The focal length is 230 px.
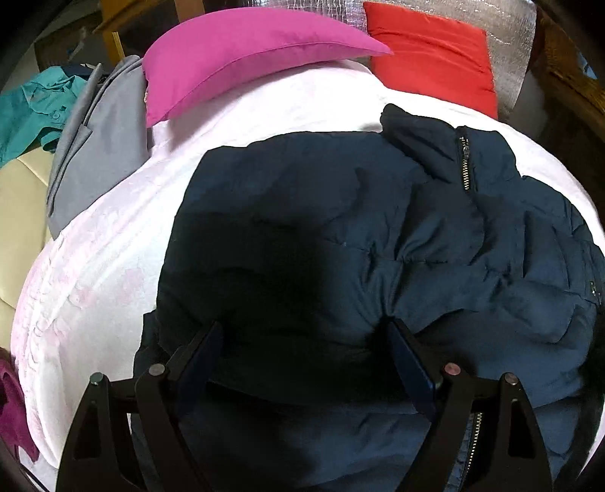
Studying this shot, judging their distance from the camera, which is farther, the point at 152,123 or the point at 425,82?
the point at 425,82

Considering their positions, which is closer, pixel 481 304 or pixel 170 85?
pixel 481 304

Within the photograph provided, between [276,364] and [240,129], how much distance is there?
33.1cm

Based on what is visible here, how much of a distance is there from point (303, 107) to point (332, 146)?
0.16 metres

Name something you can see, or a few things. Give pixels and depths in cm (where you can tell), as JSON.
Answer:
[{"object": "grey garment", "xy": [98, 152]}, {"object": "red pillow", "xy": [435, 56]}, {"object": "magenta pillow", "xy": [242, 65], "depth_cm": 22.4}, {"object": "navy padded jacket", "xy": [339, 235], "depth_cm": 12.2}, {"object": "white bedcover", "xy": [114, 265], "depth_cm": 19.4}]

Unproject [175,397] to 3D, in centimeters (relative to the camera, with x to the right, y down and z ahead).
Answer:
(-4.3, 4.7, 6.0)

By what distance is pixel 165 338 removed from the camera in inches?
4.50

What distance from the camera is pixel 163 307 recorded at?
0.395 feet

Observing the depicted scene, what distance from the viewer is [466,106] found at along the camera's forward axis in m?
0.39

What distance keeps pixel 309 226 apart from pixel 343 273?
0.03 meters

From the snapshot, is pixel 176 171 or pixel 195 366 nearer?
pixel 195 366

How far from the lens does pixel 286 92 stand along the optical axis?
303 millimetres

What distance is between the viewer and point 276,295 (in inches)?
4.56

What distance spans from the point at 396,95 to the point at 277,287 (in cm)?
47.8

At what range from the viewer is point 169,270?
12.9cm

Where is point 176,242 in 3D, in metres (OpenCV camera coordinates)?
(-0.083, -0.011, 0.138)

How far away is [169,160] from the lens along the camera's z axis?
0.30m

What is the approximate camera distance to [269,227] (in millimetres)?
134
